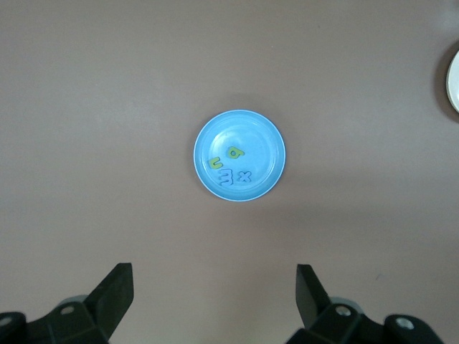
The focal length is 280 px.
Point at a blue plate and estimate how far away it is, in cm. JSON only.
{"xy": [239, 147], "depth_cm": 62.0}
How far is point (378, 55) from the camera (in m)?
0.613
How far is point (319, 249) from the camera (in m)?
0.663
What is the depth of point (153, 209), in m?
0.635
